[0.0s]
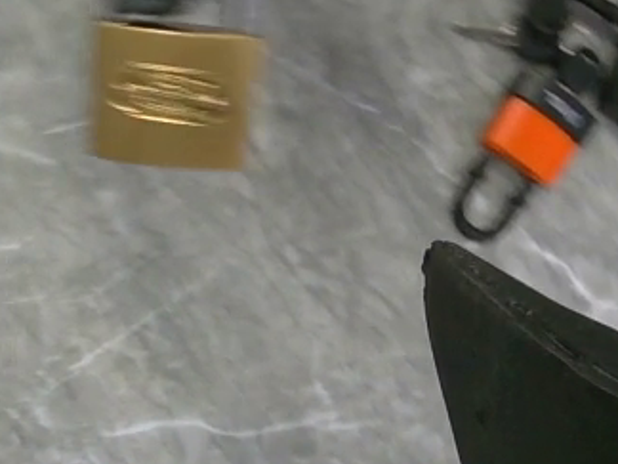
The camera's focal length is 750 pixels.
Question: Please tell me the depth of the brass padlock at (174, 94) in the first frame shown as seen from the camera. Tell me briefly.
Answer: Estimated at 6.4 inches.

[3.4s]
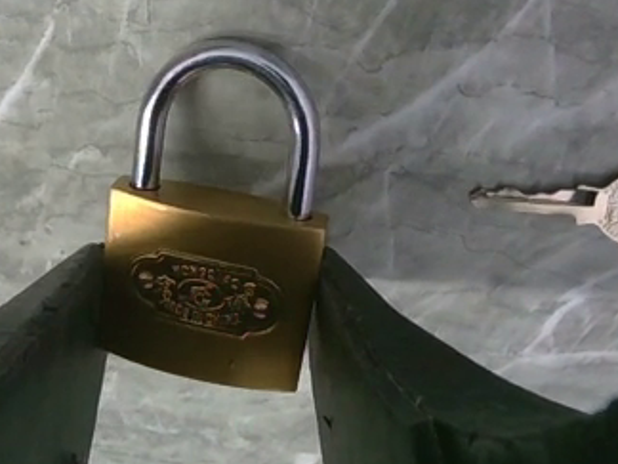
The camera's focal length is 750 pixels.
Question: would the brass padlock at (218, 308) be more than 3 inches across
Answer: No.

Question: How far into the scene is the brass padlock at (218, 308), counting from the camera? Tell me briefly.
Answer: Its depth is about 5.1 inches.

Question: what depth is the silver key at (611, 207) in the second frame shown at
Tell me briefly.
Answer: The camera is 5.0 inches from the silver key at (611, 207) in the second frame shown.

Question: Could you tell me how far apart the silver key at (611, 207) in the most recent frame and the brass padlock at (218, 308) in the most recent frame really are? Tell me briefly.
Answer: Estimated: 2.7 inches.

